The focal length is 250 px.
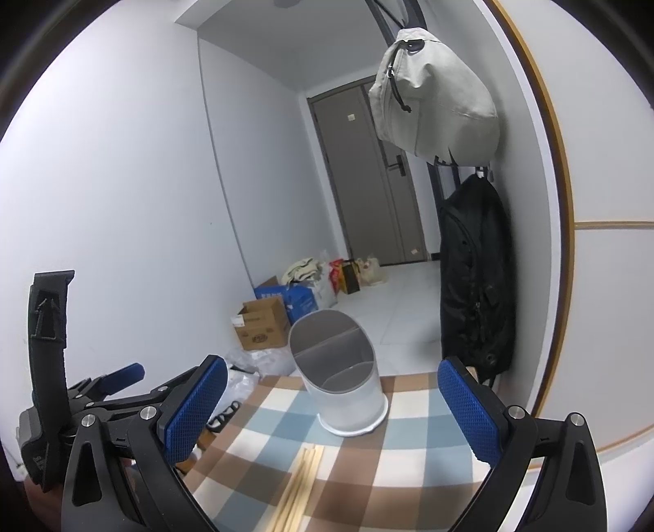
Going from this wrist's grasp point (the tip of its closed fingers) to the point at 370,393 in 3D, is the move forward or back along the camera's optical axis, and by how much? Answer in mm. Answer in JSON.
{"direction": "forward", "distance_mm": 190}

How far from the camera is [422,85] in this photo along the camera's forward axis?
0.268 meters

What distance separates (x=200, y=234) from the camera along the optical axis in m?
1.172

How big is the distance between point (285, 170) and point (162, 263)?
53.91 inches

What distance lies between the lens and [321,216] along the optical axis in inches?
97.04

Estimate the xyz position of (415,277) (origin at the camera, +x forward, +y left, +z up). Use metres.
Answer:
(2.094, -0.703, 0.059)

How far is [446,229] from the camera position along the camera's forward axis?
1.442ft

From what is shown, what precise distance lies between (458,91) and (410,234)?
7.461 feet

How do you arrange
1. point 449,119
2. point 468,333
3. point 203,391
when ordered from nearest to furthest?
point 203,391, point 449,119, point 468,333

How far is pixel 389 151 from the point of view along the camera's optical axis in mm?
2178

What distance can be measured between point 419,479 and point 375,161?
2532mm

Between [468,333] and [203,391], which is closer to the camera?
[203,391]

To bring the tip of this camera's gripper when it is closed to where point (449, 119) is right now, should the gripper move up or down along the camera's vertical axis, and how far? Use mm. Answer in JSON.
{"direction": "up", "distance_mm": 287}

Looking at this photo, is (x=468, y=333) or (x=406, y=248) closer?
(x=468, y=333)

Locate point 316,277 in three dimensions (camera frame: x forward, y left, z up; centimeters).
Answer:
(166.7, 11.5, 4.8)

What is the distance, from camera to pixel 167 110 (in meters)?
0.904

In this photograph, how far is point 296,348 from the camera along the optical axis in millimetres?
349

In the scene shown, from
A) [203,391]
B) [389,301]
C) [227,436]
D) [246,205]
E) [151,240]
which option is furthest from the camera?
[389,301]

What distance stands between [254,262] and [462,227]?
136.8 centimetres

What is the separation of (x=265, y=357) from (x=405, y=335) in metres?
0.750

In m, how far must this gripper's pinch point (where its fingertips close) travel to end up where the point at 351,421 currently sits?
0.249

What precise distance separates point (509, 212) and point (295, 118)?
2487mm

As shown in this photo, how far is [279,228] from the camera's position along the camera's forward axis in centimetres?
182.1

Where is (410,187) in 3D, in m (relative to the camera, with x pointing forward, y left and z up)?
(2.240, -0.753, 0.945)

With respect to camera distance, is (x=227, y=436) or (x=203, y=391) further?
(x=227, y=436)

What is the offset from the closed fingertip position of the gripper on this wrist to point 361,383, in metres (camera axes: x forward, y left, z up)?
(0.178, -0.035, -0.092)

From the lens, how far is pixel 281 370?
3.831 feet
